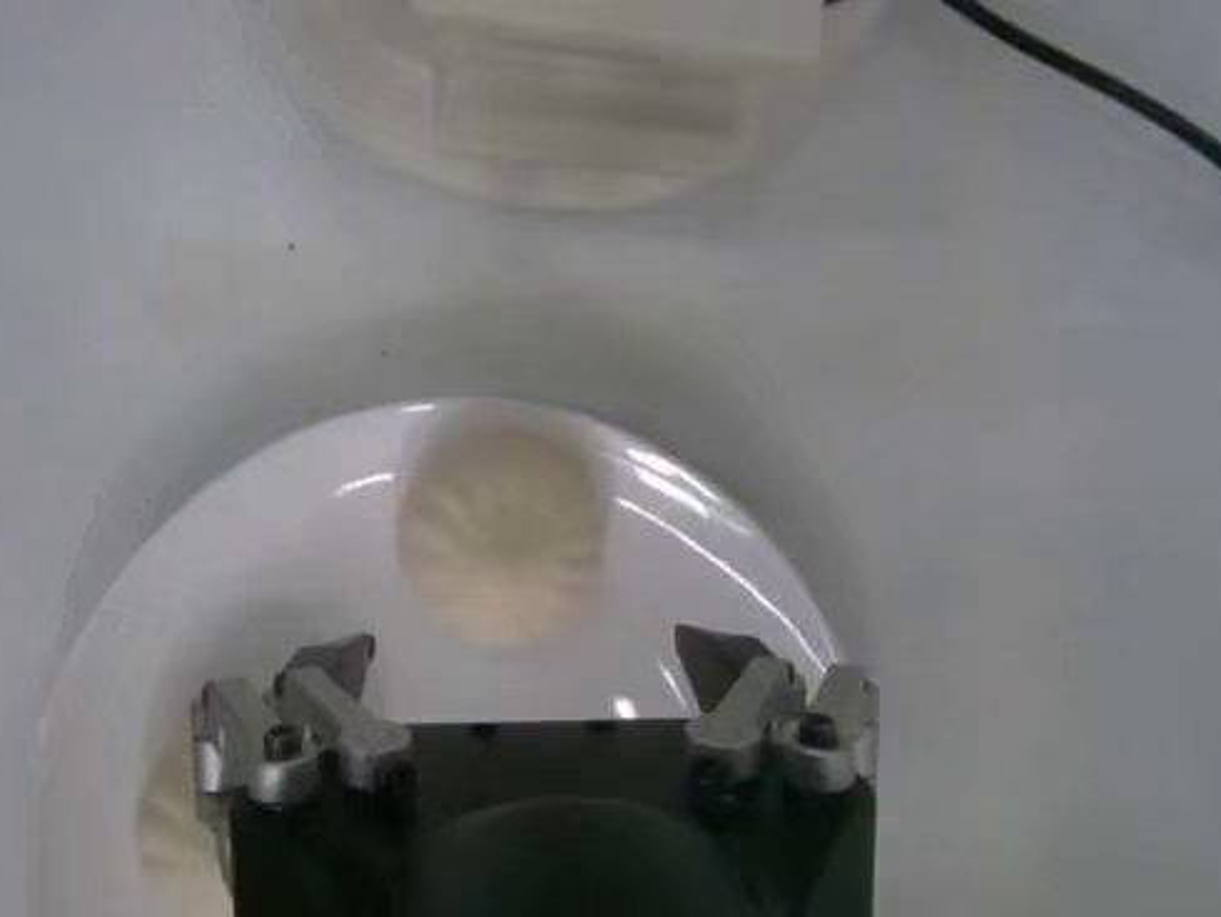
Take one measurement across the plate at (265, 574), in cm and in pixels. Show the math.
Physical span ≈ 27.2 cm
Edge pixels: (41, 737), (729, 499)
Span in pixels = √((729 - 41)² + (737 - 499)²) = 728 px
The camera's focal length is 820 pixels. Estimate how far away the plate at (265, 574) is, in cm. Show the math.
Depth = focal length × physical span / span in pixels = 820 × 27.2 / 728 = 30.6 cm
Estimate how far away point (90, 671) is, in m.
0.302
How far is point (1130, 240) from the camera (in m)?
0.371
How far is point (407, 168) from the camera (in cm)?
35.4
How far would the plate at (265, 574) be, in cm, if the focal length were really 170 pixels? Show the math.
Depth = focal length × physical span / span in pixels = 170 × 27.2 / 728 = 6.4 cm
